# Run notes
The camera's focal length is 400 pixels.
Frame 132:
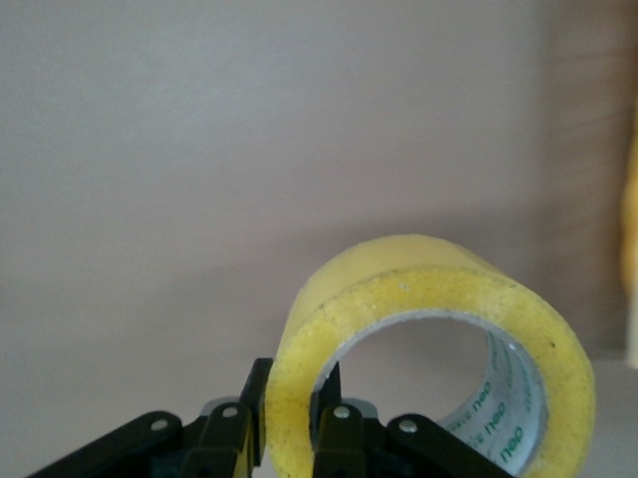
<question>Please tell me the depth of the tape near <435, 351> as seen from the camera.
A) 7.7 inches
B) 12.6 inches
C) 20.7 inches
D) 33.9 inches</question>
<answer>B) 12.6 inches</answer>
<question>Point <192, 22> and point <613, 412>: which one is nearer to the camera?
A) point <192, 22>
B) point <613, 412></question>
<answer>A) point <192, 22></answer>
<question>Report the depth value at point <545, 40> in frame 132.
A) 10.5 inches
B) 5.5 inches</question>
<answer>A) 10.5 inches</answer>
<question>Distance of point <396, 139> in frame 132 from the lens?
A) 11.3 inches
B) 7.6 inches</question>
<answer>A) 11.3 inches</answer>
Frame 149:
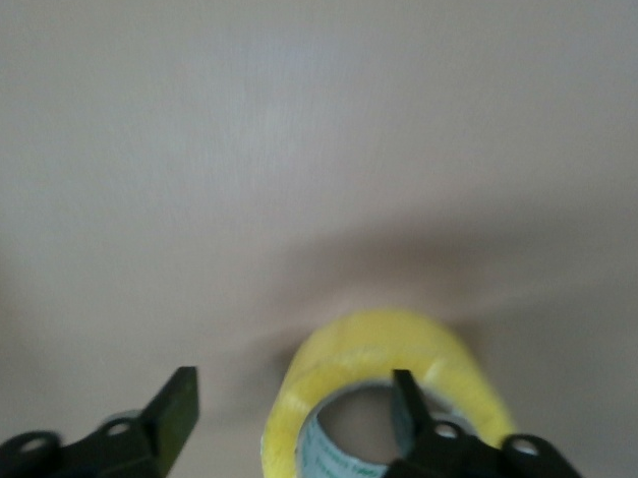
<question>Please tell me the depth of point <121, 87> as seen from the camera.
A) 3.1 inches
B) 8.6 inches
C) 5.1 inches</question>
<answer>B) 8.6 inches</answer>
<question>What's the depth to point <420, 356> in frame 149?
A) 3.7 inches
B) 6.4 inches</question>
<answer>B) 6.4 inches</answer>
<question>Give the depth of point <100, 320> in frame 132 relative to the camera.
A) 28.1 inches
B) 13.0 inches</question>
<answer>B) 13.0 inches</answer>
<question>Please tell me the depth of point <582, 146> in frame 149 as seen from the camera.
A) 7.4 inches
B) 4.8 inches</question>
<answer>A) 7.4 inches</answer>
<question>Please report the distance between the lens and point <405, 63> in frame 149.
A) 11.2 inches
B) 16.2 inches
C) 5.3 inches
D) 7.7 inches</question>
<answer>D) 7.7 inches</answer>
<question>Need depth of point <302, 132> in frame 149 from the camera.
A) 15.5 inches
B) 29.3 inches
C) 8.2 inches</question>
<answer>C) 8.2 inches</answer>
